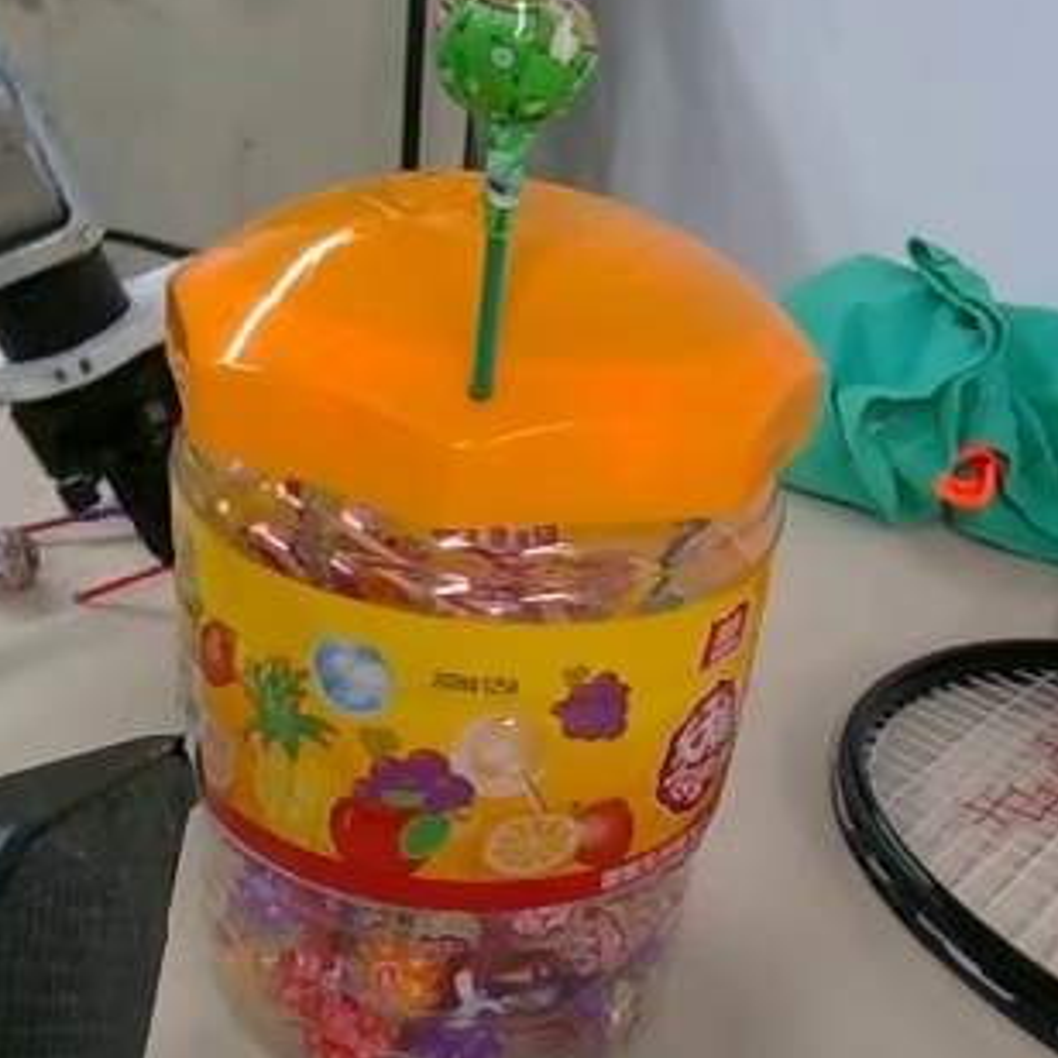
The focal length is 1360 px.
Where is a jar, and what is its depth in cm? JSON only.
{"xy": [468, 733], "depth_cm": 29.0}
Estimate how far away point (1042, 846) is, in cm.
46.8
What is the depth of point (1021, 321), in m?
0.755
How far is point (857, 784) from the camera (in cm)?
46.7
